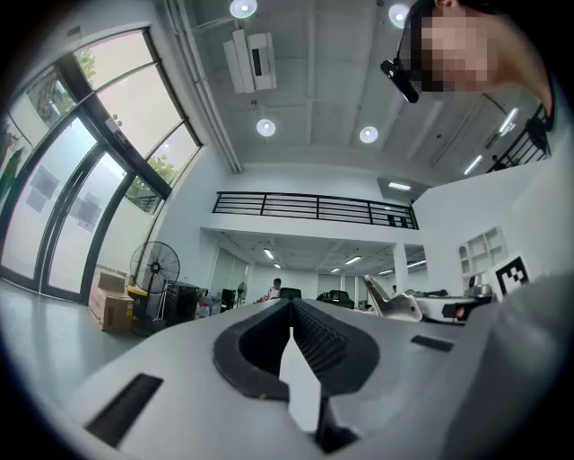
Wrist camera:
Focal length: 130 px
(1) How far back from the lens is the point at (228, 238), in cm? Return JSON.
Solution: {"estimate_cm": 478.6}
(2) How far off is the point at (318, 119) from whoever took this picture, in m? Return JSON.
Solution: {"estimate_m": 3.764}
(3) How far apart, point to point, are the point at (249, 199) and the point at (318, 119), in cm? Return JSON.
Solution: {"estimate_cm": 359.6}
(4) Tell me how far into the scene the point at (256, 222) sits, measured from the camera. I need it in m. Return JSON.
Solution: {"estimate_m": 3.384}
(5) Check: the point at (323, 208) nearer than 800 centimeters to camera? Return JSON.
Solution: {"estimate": true}
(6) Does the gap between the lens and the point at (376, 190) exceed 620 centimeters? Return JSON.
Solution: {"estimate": false}
